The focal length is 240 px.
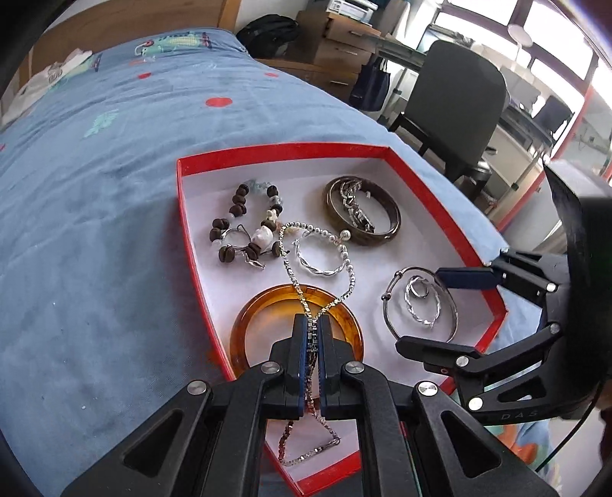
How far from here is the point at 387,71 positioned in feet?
4.017

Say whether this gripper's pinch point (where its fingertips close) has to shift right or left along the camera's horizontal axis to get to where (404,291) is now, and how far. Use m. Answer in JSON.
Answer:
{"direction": "right", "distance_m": 0.073}

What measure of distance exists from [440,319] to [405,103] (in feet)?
5.822

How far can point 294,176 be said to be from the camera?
0.200 metres

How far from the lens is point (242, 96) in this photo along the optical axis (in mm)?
318

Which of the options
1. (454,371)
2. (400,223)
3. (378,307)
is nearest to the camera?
(454,371)

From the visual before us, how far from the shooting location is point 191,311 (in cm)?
11.5

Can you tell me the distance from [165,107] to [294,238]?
1.026ft

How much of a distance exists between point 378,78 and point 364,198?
1540mm

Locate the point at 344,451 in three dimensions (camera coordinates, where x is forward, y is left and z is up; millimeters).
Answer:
(96, -19, -104)

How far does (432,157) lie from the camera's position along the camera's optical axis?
1.228 meters

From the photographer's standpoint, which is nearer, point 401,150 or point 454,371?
point 454,371

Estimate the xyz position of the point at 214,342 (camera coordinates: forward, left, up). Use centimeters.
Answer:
(9.0, 4.1, -3.5)

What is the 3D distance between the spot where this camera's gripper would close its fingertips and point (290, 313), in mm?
13

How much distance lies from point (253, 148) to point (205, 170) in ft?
0.132

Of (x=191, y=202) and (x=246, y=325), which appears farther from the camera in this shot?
(x=191, y=202)

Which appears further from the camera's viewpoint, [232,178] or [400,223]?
[400,223]

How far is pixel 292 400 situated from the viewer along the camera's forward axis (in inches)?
2.53

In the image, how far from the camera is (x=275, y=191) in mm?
181

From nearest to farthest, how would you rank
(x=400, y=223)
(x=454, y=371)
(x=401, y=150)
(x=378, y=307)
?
(x=454, y=371)
(x=378, y=307)
(x=400, y=223)
(x=401, y=150)

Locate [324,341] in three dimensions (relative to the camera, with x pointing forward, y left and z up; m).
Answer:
(0.092, -0.006, -0.033)

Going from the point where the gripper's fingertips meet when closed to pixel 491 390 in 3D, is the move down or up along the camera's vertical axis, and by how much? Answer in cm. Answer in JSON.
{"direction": "down", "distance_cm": 2.7}

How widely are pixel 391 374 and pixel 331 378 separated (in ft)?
0.263

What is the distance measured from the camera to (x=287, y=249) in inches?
6.43

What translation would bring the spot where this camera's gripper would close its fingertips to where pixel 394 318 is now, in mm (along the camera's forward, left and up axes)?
(24, -59, -6)

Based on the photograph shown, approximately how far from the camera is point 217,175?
0.162 meters

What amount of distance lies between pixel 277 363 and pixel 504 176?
1.598 meters
